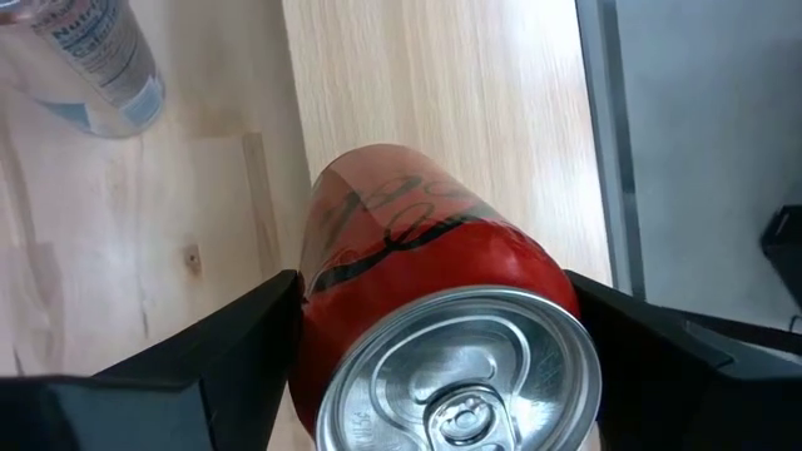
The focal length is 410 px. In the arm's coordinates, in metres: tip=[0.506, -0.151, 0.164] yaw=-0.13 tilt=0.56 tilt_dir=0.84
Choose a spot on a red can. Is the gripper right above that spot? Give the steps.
Red can: at (407, 239)
Where the gripper would land: (438, 290)
Error right in the image ~ -0.019 m
Error up in the image ~ 0.012 m
Image right, in the arm's axes = (cos(yaw), sin(yaw)) = (cos(-0.13), sin(-0.13)) = (0.992, -0.130)
Image up, in the arm's axes = (-sin(yaw), cos(yaw)) = (0.130, 0.992)
Move = error right * image right + error up * image up = -0.019 * (0.992, -0.130) + 0.012 * (0.130, 0.992) = (-0.017, 0.014) m
New position = tip + move = (0.506, -0.151) + (-0.017, 0.014) = (0.489, -0.137) m
Length of the move = sqrt((-0.017)**2 + 0.014**2) = 0.022 m
Lined up (within 0.02 m)? 0.022 >= 0.02, so no
